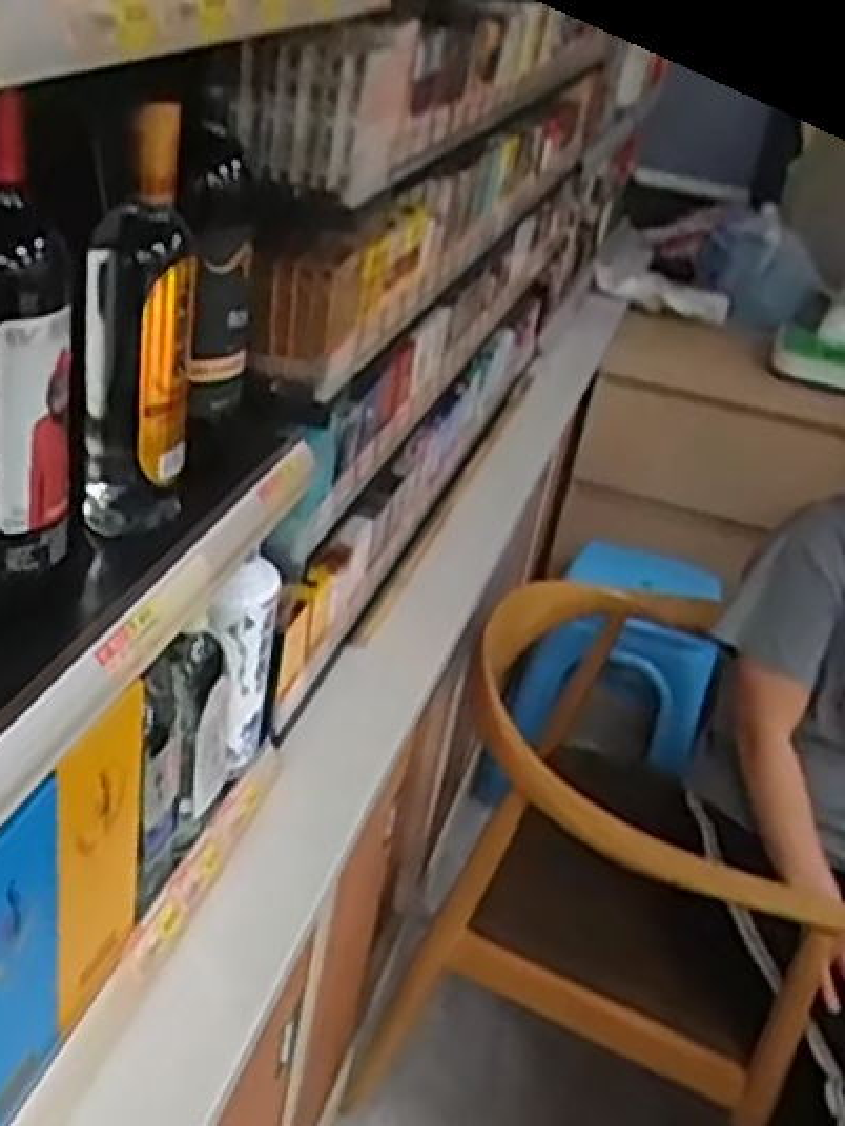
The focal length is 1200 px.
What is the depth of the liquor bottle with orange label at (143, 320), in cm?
70.6
